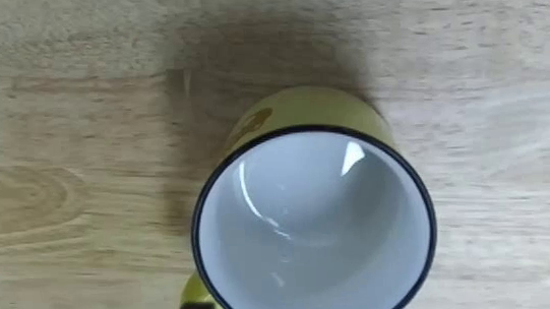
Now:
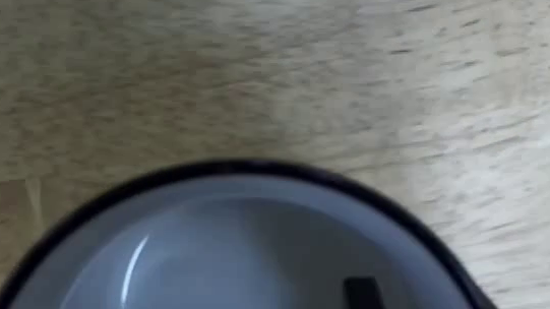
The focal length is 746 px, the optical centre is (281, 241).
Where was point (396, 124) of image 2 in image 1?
[408, 76]
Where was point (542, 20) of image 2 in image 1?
[511, 29]
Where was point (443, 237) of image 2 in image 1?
[421, 147]
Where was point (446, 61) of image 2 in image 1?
[446, 44]
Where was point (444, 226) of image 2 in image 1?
[423, 141]
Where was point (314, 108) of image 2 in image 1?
[360, 58]
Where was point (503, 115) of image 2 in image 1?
[474, 82]
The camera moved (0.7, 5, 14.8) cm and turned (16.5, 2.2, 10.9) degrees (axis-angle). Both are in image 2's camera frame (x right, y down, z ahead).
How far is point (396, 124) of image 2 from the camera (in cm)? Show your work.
Match in image 1: (408, 76)
Lens distortion: small
With the camera's turn undone = (408, 76) rotated by (-16.5, -2.2, -10.9) degrees = (364, 275)
Disparity in y = 275 - 124 = 151 px
Pixels from centre = 275 - 241 = 34 px
Depth = (focal length * move down - pixels from centre * move ahead) / disparity = (746 * 5 - 34 * 14.8) / 151 = (3730 - 503.2) / 151 = 3226.8 / 151 = 21.4 cm
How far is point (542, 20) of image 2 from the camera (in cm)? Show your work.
Match in image 1: (511, 29)
Lens distortion: small
With the camera's turn undone = (511, 29) rotated by (-16.5, -2.2, -10.9) degrees = (449, 215)
Disparity in y = 215 - 20 = 195 px
Pixels from centre = 215 - 241 = -26 px
Depth = (focal length * move down - pixels from centre * move ahead) / disparity = (746 * 5 - (-26) * 14.8) / 195 = (3730 - (-384.8)) / 195 = 4114.8 / 195 = 21.1 cm
